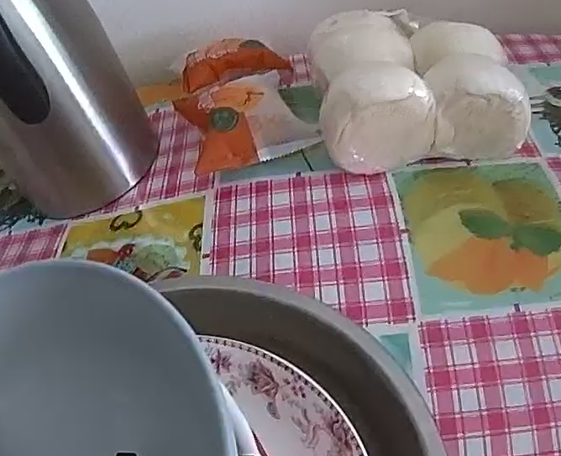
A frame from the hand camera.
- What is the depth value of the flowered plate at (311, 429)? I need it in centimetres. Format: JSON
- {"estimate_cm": 20.5}
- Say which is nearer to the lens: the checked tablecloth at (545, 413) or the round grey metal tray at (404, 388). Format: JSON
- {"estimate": "round grey metal tray"}
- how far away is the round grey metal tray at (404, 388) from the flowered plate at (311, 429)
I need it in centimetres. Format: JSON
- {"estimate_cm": 4.3}
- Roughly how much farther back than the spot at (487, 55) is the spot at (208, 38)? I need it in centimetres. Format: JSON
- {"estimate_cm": 17.7}
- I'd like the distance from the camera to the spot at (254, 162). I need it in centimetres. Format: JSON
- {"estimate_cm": 36.9}
